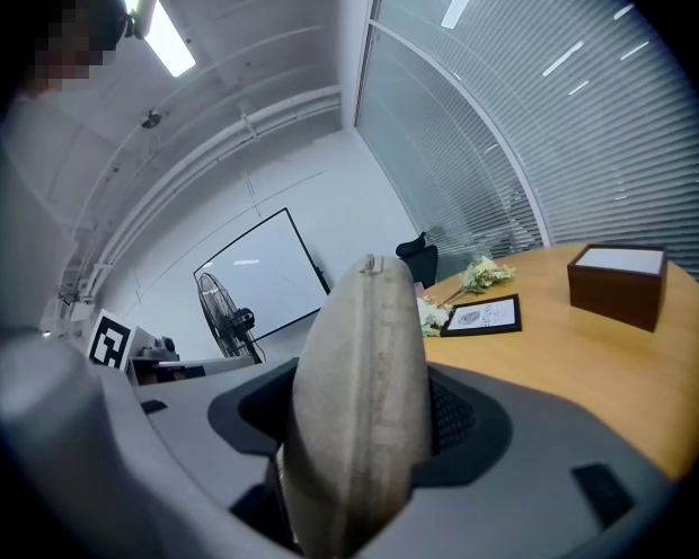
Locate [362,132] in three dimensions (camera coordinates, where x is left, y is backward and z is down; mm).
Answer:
(-121, -1410, -1492)

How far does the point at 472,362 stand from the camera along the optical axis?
0.276m

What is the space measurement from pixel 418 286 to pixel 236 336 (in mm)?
1137

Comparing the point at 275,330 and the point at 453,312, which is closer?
the point at 453,312

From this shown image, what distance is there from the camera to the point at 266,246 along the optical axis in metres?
1.340

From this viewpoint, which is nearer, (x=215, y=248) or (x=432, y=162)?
(x=432, y=162)

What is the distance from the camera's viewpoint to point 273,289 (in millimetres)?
1361

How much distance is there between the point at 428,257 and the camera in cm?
121.4

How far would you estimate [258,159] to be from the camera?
1669mm

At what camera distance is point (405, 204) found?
1.469m

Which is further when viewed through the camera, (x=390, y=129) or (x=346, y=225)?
(x=346, y=225)

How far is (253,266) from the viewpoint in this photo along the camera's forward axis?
135.1 centimetres

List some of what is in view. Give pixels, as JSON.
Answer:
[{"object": "tan glasses case", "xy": [361, 417]}]

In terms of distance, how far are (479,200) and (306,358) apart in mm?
1081

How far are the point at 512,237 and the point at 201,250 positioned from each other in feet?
9.140

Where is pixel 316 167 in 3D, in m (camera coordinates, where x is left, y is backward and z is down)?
(0.376, -1.684, -1.245)

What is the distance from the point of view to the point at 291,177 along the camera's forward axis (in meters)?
1.687

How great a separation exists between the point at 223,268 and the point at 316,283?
882mm
